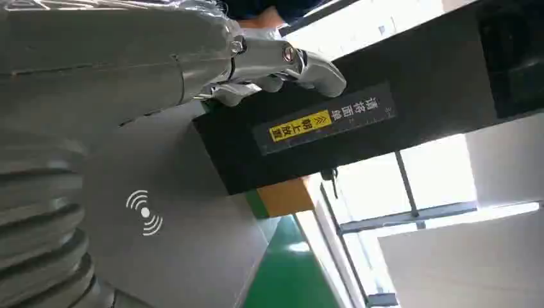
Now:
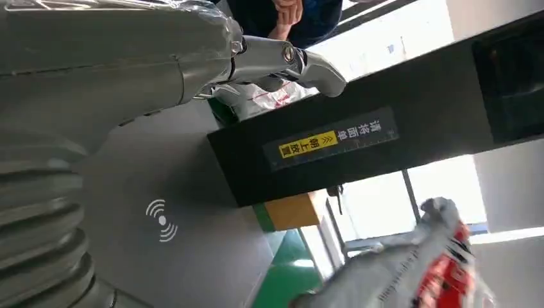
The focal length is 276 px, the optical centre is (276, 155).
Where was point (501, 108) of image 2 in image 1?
[506, 80]
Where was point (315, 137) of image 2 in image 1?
[307, 118]
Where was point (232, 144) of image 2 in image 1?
[219, 128]
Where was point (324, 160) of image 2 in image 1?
[318, 142]
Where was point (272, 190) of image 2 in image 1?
[264, 176]
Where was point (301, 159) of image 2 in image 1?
[294, 142]
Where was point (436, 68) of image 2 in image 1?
[437, 38]
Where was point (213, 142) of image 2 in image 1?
[201, 128]
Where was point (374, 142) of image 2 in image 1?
[371, 121]
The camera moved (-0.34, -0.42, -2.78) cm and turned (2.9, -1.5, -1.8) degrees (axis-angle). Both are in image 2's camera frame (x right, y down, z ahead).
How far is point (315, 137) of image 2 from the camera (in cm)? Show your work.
Same point in image 1: (307, 118)
Lens distortion: small
With the camera's turn undone = (307, 118) rotated by (-2.9, 1.5, 1.8) degrees = (315, 133)
Shift in y = 133 - 137 = -4 px, too small to triangulate
Estimated depth ≈ 44.7 cm
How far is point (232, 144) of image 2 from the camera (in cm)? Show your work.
Same point in image 1: (219, 128)
Lens distortion: small
With the camera's turn undone = (219, 128) rotated by (-2.9, 1.5, 1.8) degrees = (227, 140)
Shift in x = 227 - 232 = -5 px, too small to triangulate
Estimated depth ≈ 50.2 cm
